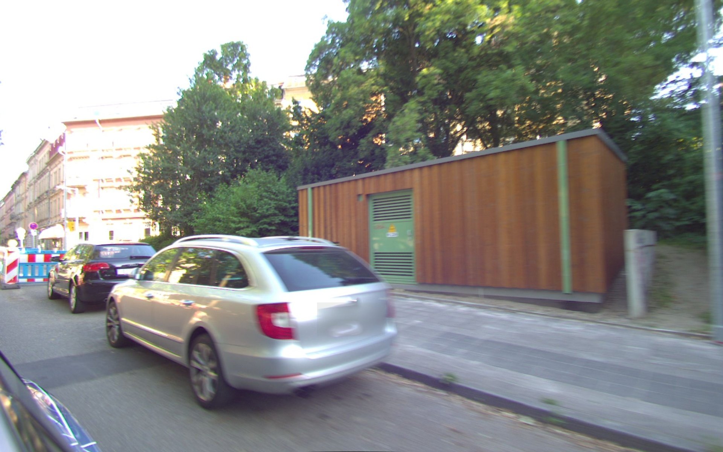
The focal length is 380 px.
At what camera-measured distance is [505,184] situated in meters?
7.40

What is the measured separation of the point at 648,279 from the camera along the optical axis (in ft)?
22.4

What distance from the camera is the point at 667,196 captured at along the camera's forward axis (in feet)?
33.5

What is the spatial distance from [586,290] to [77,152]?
2049 inches

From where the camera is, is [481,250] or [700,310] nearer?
[700,310]

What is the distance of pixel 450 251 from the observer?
26.7 ft

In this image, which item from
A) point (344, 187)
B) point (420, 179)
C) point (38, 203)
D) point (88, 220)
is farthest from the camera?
point (38, 203)

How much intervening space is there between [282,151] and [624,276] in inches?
658

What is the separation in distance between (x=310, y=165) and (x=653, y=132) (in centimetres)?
1083

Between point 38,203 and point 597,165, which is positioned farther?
point 38,203

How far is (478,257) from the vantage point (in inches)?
304

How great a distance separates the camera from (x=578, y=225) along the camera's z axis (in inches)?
258

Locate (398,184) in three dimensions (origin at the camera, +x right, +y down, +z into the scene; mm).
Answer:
(1030, -945, 9157)

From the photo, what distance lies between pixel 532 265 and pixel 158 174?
17.0 m

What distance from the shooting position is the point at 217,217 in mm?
14420

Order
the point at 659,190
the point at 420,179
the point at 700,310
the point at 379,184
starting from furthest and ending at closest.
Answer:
the point at 659,190
the point at 379,184
the point at 420,179
the point at 700,310

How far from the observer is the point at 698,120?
10076mm

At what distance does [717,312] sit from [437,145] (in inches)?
515

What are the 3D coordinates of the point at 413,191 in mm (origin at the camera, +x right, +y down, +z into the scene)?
(1376, -762, 9016)

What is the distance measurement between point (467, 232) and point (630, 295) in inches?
118

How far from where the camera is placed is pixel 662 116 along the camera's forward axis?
1027 centimetres

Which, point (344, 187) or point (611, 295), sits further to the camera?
point (344, 187)

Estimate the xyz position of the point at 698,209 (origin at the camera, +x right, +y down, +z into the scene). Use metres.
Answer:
(9.03, -0.39, 9.91)
